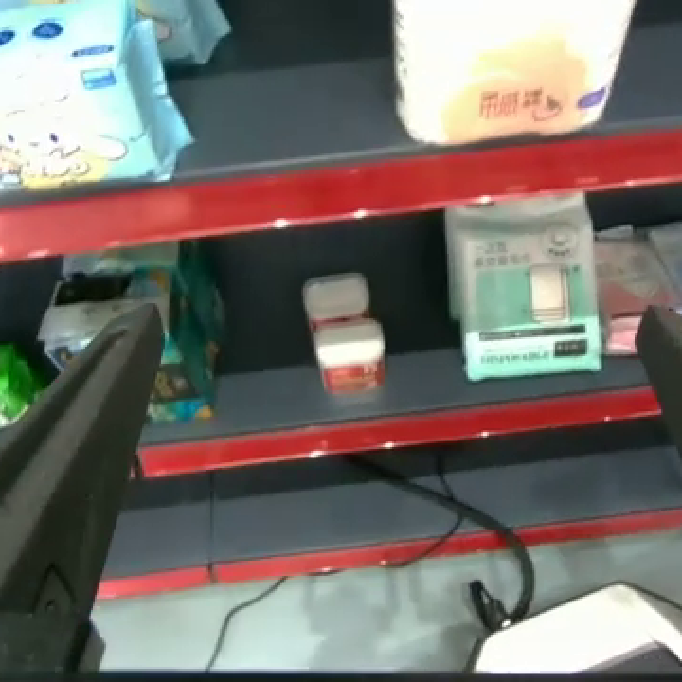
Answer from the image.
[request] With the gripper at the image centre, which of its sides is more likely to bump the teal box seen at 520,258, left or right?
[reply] right
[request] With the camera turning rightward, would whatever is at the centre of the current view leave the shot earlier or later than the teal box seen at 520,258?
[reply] earlier
